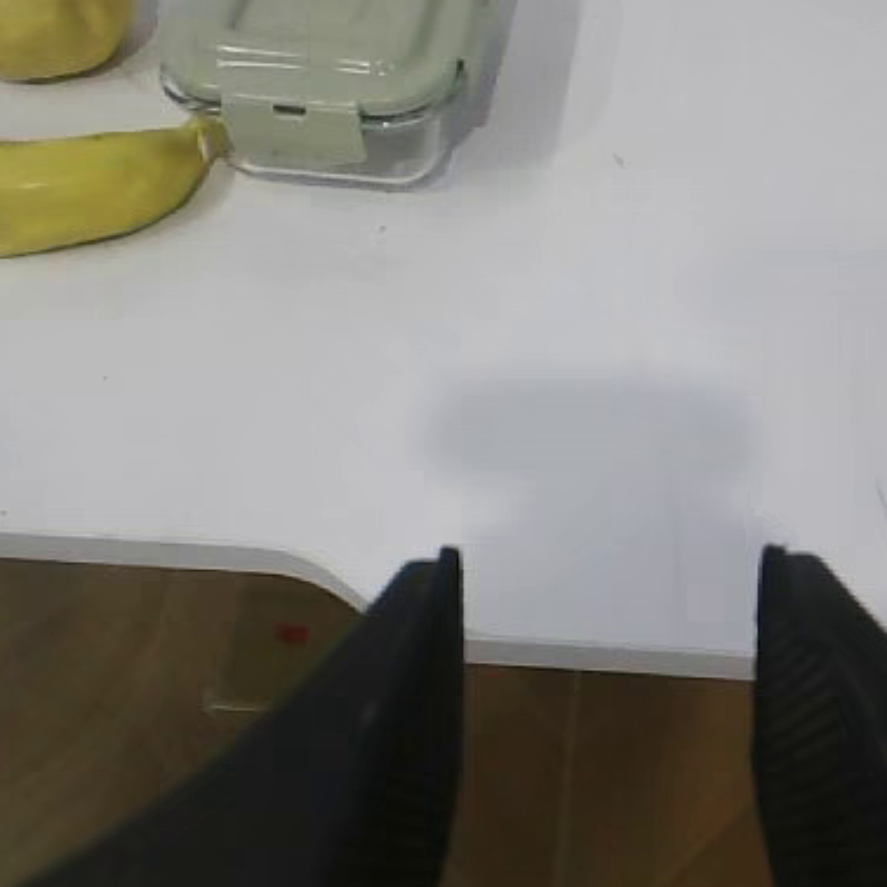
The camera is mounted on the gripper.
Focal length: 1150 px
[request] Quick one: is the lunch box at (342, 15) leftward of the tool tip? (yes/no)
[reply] yes
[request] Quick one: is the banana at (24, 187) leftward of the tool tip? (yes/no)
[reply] yes
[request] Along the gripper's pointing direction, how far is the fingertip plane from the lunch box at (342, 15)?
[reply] 29.0 centimeters
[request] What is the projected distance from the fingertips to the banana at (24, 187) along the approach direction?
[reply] 27.4 centimeters
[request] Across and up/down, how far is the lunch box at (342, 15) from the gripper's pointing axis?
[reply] left: 7.9 centimeters and up: 2.9 centimeters
